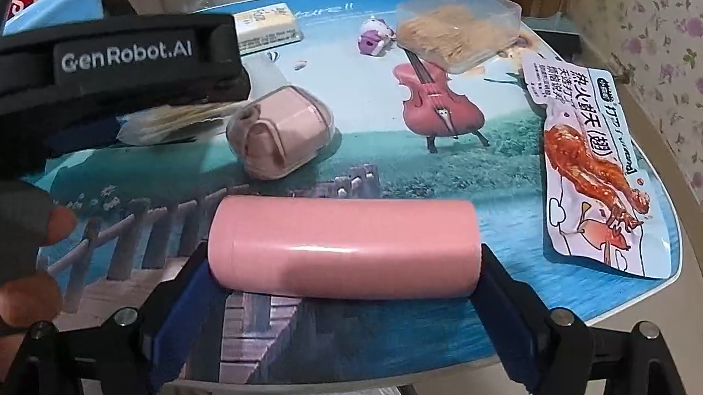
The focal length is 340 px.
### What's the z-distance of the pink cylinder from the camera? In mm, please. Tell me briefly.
Depth: 101 mm.

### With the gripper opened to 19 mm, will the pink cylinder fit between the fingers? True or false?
false

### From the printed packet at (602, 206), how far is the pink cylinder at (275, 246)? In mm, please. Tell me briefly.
About 136 mm apart.

